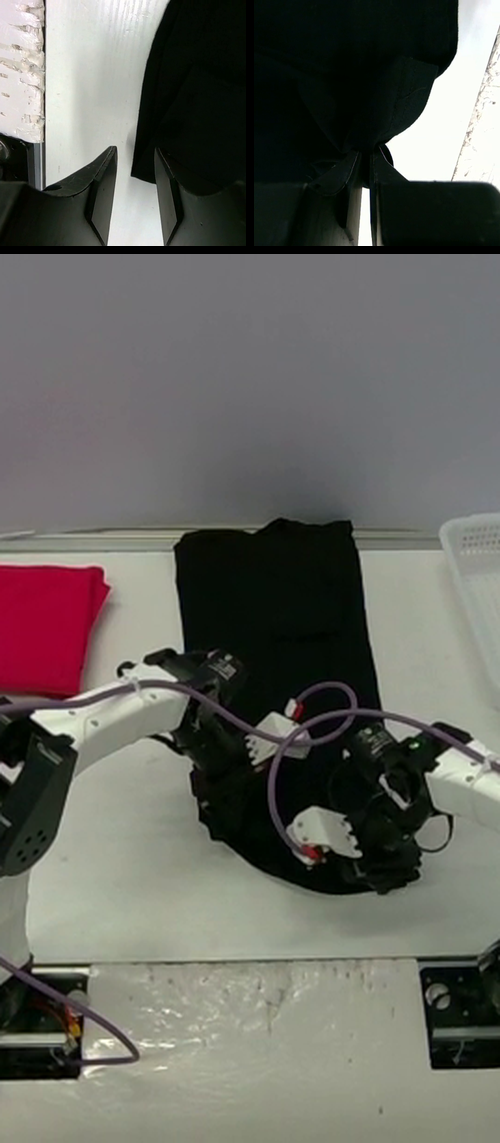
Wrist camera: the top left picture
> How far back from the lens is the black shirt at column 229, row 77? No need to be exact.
5 inches
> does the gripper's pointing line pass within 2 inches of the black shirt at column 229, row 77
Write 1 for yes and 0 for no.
0
